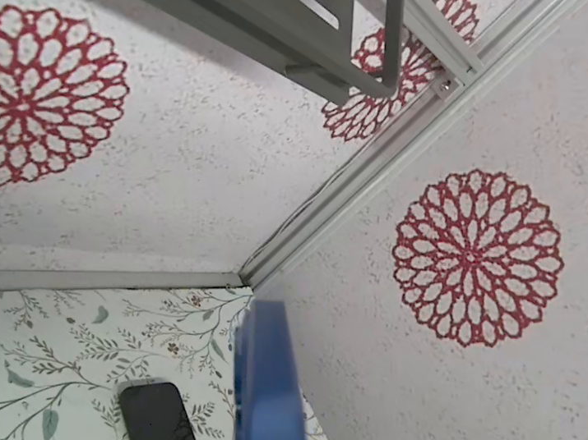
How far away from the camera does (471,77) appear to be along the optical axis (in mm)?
667

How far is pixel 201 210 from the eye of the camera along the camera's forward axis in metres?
0.67

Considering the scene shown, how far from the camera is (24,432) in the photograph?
16.95 inches

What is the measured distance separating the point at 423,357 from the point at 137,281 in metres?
0.38

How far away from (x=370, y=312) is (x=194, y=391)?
11.27 inches

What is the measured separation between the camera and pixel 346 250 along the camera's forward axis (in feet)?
2.63

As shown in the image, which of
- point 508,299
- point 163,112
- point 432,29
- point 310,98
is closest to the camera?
point 163,112

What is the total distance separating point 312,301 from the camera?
831 mm

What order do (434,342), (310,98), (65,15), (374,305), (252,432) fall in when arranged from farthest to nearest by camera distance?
(374,305)
(434,342)
(310,98)
(65,15)
(252,432)

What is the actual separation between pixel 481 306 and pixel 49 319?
1.618ft

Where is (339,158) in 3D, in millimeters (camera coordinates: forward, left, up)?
(738, -57, 75)

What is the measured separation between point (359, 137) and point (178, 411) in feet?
1.27

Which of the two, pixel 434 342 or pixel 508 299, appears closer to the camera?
pixel 508 299

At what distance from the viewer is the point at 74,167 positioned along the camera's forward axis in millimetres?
507

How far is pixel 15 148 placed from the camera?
45.4 cm

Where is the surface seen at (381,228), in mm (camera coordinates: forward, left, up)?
(770, -118, -13)

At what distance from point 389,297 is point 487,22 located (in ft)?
1.13

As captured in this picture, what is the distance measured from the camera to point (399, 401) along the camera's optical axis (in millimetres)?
739

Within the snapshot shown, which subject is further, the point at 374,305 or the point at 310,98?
the point at 374,305

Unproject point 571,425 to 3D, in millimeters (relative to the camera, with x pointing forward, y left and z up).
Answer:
(619, -313, -219)

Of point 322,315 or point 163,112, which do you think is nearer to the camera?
point 163,112

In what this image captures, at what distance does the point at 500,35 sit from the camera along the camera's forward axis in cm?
65.4

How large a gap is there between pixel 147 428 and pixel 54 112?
27.7cm
